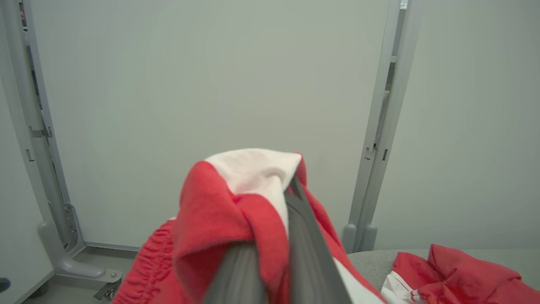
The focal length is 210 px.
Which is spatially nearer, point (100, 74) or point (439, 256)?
point (439, 256)

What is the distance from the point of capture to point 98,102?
0.591 meters

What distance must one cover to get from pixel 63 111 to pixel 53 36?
211 millimetres

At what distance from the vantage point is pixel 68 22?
0.524 meters

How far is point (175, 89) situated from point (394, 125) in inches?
25.23

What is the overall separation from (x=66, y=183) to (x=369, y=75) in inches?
40.04

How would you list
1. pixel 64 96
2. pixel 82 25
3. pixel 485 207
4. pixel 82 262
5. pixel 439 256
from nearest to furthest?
pixel 439 256 → pixel 82 25 → pixel 64 96 → pixel 485 207 → pixel 82 262

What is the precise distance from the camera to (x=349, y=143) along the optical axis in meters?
0.617

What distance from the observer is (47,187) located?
0.612m

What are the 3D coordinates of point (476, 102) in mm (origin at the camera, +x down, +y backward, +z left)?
(-139, -568, -594)

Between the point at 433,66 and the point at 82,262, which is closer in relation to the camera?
the point at 433,66

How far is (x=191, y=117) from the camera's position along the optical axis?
1.979ft

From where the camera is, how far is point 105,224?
71.1 cm

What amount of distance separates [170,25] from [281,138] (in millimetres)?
422

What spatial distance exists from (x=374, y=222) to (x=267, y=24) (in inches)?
27.10

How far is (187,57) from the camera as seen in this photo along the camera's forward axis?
554mm

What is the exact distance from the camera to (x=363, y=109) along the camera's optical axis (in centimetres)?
59.1

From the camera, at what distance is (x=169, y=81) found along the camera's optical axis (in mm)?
573

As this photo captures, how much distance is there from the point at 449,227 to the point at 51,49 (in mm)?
1350

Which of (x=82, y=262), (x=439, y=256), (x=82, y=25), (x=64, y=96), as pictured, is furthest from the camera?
(x=82, y=262)

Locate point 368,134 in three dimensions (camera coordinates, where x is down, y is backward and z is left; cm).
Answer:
(-4.8, -61.1, -29.5)

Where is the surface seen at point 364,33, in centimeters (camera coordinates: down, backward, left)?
(-30.9, -53.4, -25.0)
